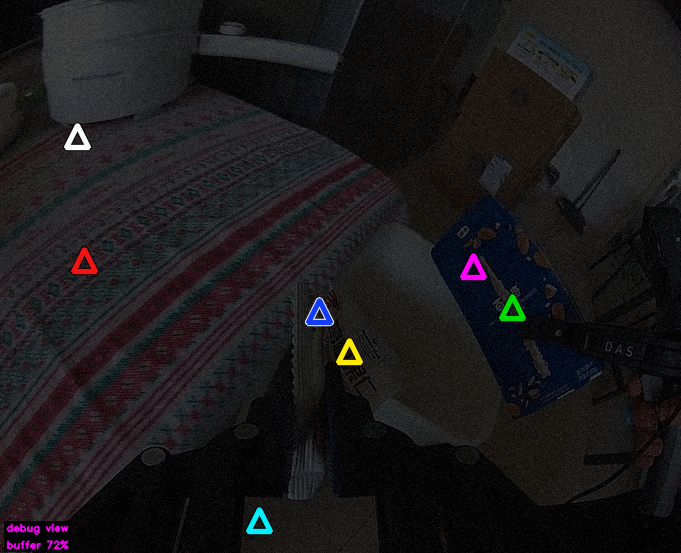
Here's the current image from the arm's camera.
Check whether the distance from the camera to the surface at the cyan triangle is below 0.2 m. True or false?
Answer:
false
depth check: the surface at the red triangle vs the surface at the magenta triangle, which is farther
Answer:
the surface at the magenta triangle
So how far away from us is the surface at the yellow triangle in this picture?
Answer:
0.142 m
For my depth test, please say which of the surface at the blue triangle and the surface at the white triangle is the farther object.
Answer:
the surface at the white triangle
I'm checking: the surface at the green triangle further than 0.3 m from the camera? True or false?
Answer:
false
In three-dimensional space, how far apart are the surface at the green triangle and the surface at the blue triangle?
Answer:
0.149 m
